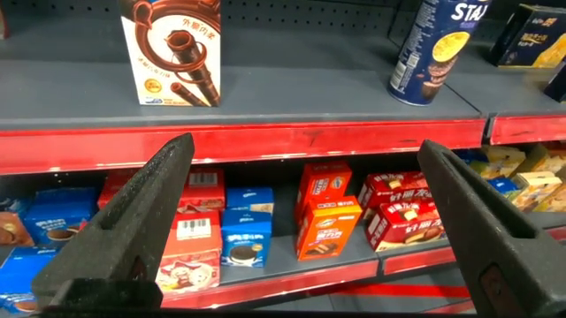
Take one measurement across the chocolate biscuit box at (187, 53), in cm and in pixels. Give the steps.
Physical size ≈ 8.6 cm
Edges: (128, 53), (220, 53)
Size in pixels = 220 - 128 = 92 px
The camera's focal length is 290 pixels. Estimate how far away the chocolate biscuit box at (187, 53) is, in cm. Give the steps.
Distance = focal length * physical size / size in pixels = 290 * 8.6 / 92 = 27.1 cm
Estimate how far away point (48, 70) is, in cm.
32.9
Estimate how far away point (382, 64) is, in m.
0.487
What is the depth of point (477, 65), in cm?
53.4
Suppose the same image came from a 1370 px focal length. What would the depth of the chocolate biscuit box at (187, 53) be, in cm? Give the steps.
Distance = focal length * physical size / size in pixels = 1370 * 8.6 / 92 = 128.1 cm
